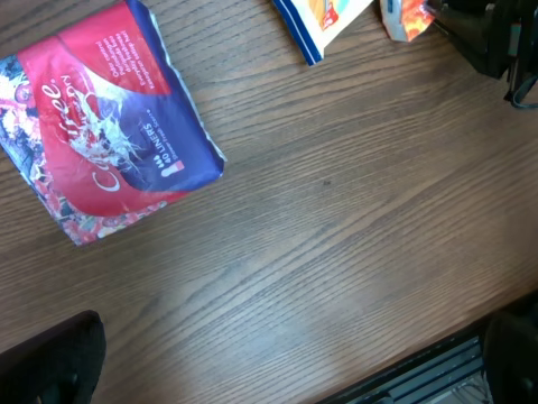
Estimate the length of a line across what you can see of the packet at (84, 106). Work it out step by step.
True span ≈ 12.6 cm
Opposite edges: (49, 37), (140, 218)
Apparent span = √((140 − 49)² + (218 − 37)²) = 203 px
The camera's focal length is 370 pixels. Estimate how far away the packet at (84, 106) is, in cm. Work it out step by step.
Depth = focal length × true span ÷ apparent span = 370 × 12.6 ÷ 203 = 23.0 cm
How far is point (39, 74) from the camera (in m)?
0.222
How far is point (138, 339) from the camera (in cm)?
34.4
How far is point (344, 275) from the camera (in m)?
0.384
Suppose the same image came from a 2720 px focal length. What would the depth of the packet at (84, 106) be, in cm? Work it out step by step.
Depth = focal length × true span ÷ apparent span = 2720 × 12.6 ÷ 203 = 168.8 cm
